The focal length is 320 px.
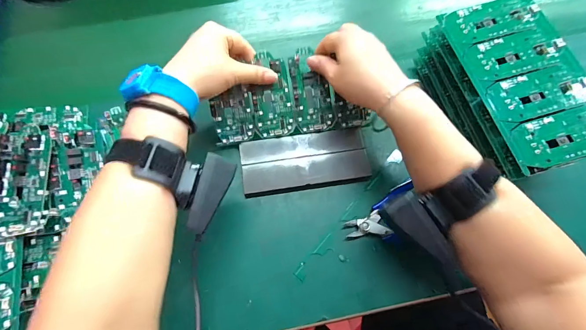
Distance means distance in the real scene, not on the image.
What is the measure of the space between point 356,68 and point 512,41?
17.4cm

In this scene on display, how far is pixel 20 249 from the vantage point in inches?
11.36

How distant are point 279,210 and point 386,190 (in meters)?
0.127

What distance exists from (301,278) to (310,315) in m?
0.037

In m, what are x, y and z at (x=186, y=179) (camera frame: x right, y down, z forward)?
(-0.092, 0.013, 0.273)

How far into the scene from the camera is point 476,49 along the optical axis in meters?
0.332

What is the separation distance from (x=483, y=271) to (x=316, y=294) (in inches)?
6.21

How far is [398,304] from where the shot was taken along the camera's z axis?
1.057 feet

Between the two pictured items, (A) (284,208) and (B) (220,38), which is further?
(A) (284,208)

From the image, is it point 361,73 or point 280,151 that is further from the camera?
point 280,151

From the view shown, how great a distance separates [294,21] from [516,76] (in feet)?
0.974

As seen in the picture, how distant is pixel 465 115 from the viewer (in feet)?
1.153

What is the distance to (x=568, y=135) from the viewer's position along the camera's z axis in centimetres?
29.7

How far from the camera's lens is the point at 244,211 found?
0.360 m

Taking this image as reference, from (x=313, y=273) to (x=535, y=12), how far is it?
368 millimetres

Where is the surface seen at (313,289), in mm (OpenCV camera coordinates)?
(22, 131, 335)

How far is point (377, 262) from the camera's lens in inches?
13.54

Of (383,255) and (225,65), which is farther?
(383,255)

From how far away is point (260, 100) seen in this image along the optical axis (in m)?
0.373

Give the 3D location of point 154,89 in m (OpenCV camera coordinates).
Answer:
(-0.116, -0.064, 0.267)

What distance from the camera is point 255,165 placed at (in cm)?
36.8
